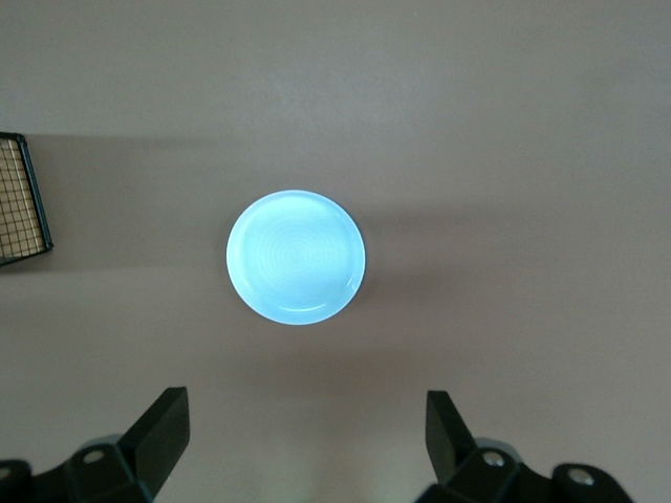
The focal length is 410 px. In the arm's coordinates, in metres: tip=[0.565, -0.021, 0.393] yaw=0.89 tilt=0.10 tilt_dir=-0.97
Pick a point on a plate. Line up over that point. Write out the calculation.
Plate: pixel (295, 250)
Where the gripper would land: (335, 236)
Offset right in the picture ≈ -0.055 m
Offset up in the picture ≈ -0.020 m
Picture right, in the arm's axes = (cos(yaw), sin(yaw)) = (cos(0.89), sin(0.89)) = (0.629, 0.777)
Picture up, in the arm's axes = (-sin(yaw), cos(yaw)) = (-0.777, 0.629)
Move = offset right × picture right + offset up × picture up = -0.055 × (0.629, 0.777) + (-0.020) × (-0.777, 0.629) = (-0.019, -0.055) m
New position = tip + move = (0.565, -0.021) + (-0.019, -0.055) = (0.546, -0.076) m
Distance to move = √((-0.019)² + (-0.055)²) = 0.058 m
Already lined up (within 0.02 m)? 0.058 ≥ 0.02, so no
